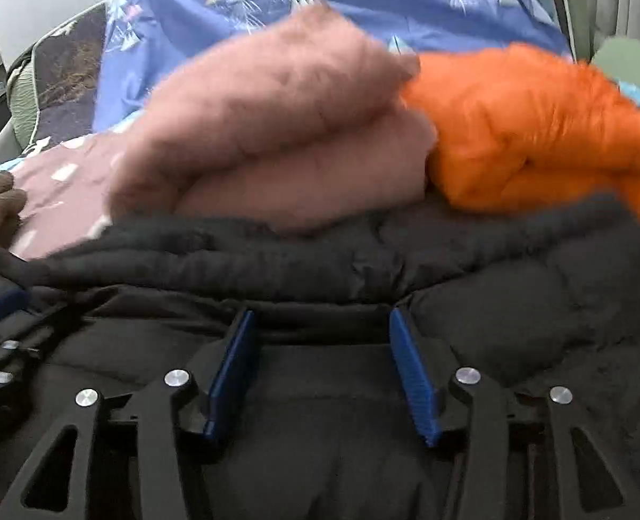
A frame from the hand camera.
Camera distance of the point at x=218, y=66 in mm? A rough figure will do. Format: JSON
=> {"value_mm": 165}
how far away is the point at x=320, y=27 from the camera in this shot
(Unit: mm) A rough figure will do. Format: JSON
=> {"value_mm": 169}
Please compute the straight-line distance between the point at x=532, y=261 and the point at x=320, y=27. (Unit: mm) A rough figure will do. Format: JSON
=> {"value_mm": 181}
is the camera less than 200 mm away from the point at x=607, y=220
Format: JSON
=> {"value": true}
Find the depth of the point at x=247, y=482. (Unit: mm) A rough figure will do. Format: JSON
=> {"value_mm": 68}
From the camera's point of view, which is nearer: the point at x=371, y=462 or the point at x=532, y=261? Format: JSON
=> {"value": "point at x=371, y=462"}
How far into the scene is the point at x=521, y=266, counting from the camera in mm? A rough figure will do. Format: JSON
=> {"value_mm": 122}
